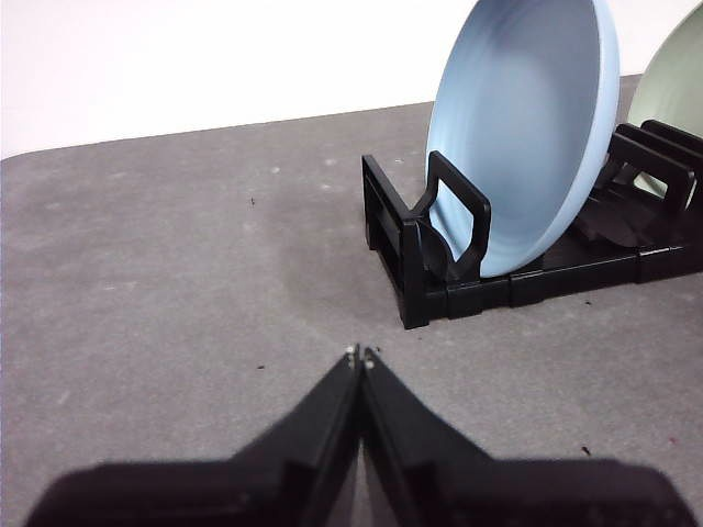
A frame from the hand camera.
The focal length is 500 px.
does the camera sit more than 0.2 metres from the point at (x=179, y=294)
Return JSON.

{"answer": true}

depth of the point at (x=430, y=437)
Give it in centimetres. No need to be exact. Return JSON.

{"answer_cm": 8}

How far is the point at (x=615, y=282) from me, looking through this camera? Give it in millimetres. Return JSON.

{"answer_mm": 348}

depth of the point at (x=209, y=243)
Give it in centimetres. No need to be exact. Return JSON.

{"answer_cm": 44}

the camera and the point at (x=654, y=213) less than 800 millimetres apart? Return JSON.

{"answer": true}

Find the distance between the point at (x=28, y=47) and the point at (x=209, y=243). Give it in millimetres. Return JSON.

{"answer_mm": 442}

